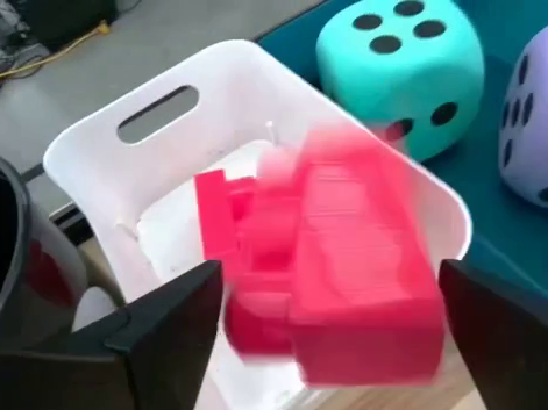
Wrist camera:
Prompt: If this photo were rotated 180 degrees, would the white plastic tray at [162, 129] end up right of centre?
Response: Yes

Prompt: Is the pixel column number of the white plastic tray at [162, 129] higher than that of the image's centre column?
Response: No

